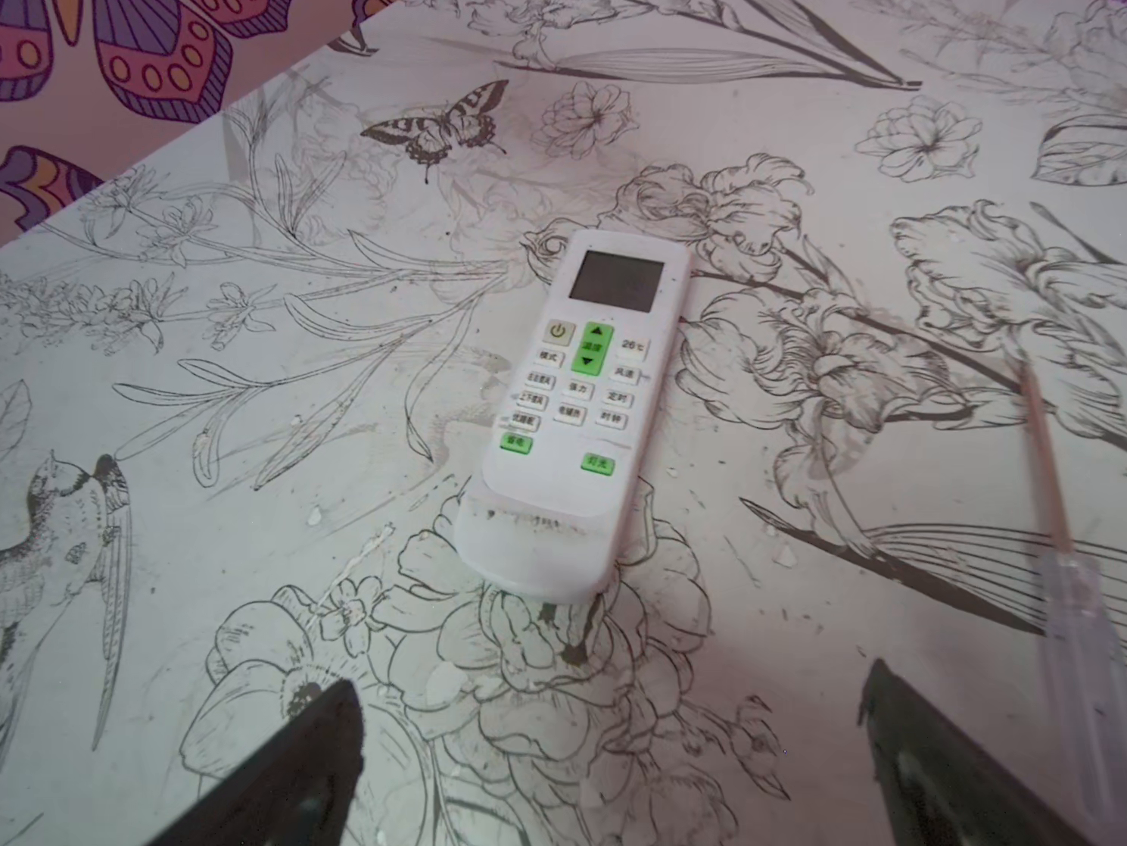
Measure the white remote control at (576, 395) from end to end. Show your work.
Actual size ≈ 14.6 cm
Endpoints: (520, 594), (623, 233)
Apparent size = sqrt((623 - 520)^2 + (594 - 233)^2) = 375 px
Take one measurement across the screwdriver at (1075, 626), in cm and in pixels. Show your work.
Actual size ≈ 2.0 cm
Endpoints: (1045, 633), (1110, 618)
Apparent size = sqrt((1110 - 1045)^2 + (633 - 618)^2) = 67 px
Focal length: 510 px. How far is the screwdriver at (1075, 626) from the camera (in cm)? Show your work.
Distance = focal length * actual size / apparent size = 510 * 2.0 / 67 = 15.2 cm
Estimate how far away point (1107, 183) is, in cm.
23.7
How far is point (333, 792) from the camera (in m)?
0.085
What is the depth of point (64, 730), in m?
0.170
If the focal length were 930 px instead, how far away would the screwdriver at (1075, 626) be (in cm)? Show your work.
Distance = focal length * actual size / apparent size = 930 * 2.0 / 67 = 27.8 cm
